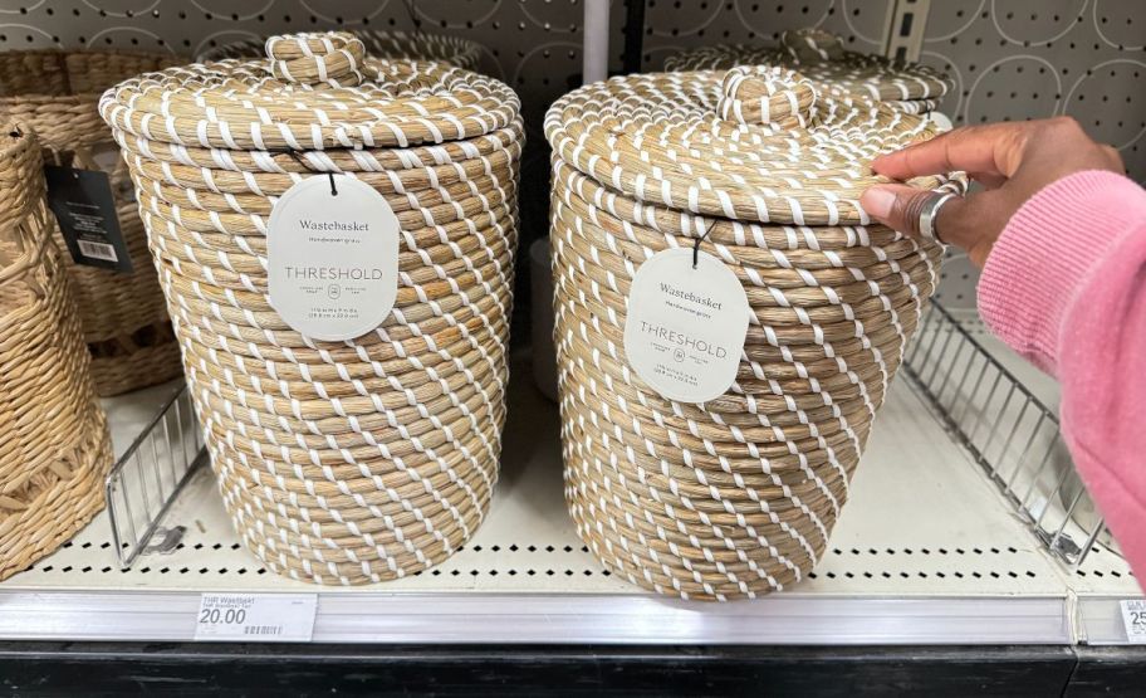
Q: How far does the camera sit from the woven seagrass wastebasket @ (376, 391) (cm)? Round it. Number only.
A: 68
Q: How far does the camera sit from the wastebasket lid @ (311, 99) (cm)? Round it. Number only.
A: 63
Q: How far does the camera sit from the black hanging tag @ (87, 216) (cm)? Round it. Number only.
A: 79
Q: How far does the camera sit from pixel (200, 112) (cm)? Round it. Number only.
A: 61
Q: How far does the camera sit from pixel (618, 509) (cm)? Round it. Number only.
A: 72
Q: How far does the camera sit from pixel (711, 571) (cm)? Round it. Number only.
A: 71
